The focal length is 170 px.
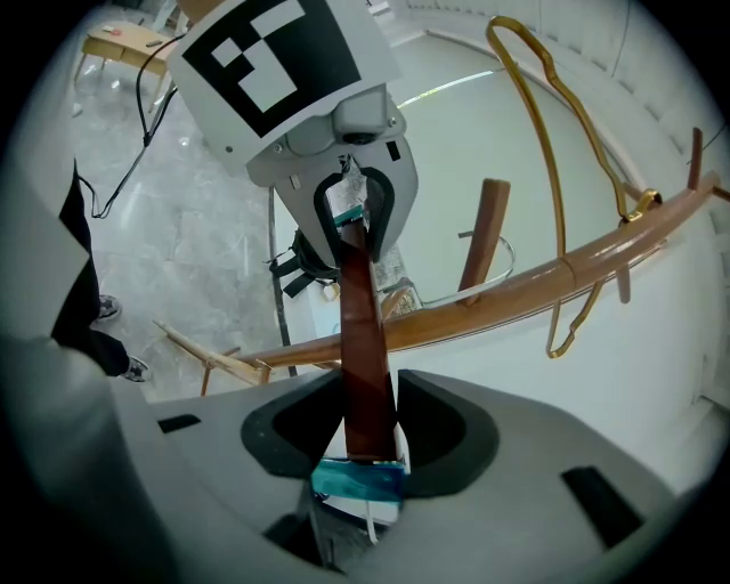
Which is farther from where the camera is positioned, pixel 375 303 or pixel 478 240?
pixel 375 303

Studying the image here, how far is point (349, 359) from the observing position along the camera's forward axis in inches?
4.49

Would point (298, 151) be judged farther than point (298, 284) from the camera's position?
No

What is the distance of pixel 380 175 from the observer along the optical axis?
0.107 metres

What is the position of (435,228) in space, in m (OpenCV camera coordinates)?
(0.364, -0.319, 0.875)

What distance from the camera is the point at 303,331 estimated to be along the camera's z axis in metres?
1.002

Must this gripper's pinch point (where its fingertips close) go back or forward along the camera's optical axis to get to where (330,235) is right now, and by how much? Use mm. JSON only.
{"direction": "forward", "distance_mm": 33}

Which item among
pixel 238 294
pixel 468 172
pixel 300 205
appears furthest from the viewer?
pixel 238 294

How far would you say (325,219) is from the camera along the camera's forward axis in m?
0.130

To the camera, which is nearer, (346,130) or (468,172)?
(346,130)

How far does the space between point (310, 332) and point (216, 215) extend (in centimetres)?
106.8

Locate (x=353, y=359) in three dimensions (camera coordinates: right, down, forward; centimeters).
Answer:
(-1.0, 5.0, 11.4)

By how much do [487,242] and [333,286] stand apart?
1094 millimetres

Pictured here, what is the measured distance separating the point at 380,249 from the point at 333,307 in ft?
3.383

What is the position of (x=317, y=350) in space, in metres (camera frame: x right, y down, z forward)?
(-0.065, 0.081, 0.208)

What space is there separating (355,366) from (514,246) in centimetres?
95.0

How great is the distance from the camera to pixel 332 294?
3.735ft

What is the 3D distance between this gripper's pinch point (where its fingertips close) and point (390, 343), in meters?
0.060

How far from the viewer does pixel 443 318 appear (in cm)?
13.4

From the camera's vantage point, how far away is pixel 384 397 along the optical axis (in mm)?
100

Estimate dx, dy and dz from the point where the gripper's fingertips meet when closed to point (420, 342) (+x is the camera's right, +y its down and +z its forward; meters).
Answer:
(0.054, -0.003, 0.043)

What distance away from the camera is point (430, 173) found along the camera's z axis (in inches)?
35.24

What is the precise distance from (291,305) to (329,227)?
1.045m

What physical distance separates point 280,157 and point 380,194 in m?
0.079

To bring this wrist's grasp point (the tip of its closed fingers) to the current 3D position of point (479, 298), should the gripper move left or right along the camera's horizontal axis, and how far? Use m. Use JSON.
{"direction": "right", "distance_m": 0.094}

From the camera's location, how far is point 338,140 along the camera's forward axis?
0.080 m

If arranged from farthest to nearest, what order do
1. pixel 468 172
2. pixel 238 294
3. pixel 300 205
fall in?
pixel 238 294 → pixel 468 172 → pixel 300 205
